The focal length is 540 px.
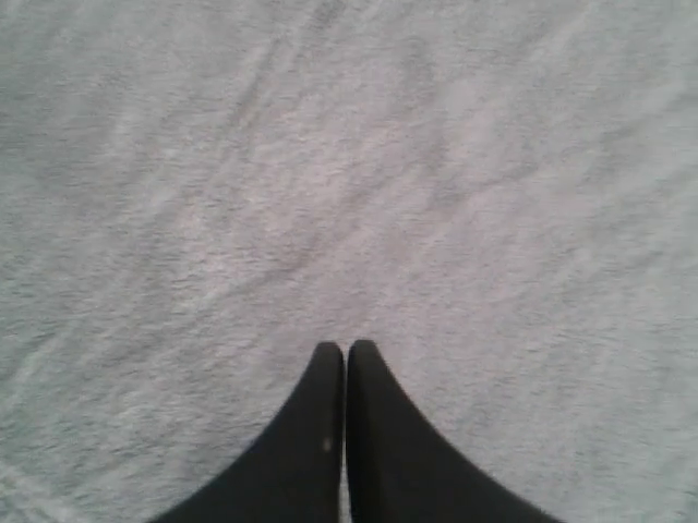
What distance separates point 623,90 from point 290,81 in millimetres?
106

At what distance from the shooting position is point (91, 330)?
0.588 ft

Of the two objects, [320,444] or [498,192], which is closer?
[320,444]

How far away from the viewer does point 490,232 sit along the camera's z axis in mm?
171

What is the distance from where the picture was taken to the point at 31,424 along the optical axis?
179 millimetres

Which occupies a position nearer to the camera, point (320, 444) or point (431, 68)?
point (320, 444)

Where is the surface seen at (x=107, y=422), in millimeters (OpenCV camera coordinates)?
(-78, 60, 177)

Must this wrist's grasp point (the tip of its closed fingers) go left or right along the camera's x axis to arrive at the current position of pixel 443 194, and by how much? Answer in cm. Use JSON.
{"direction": "right", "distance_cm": 3.1}

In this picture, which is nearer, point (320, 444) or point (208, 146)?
point (320, 444)

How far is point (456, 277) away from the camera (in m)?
0.172

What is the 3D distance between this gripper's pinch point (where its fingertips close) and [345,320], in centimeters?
5.4

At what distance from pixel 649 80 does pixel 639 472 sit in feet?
0.399

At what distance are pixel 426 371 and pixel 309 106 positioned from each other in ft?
0.309

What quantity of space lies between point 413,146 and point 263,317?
2.92 inches

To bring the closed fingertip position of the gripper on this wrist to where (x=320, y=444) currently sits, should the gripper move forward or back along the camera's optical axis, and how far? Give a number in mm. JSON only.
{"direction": "back", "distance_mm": 43}

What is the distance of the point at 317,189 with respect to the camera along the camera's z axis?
0.176 metres

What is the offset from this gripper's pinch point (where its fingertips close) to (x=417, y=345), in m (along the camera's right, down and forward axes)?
(0.023, 0.003, 0.051)

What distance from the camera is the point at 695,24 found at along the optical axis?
169 mm

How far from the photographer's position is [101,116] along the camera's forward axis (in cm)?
18.3

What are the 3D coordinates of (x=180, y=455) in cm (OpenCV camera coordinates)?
(-5.4, 7.1, 17.5)

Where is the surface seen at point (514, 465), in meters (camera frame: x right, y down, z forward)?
(0.052, 0.071, 0.169)

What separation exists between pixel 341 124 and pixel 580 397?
0.114 metres

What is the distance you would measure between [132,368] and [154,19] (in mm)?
117

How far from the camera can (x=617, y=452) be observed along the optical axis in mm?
167

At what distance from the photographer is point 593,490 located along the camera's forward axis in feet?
0.549
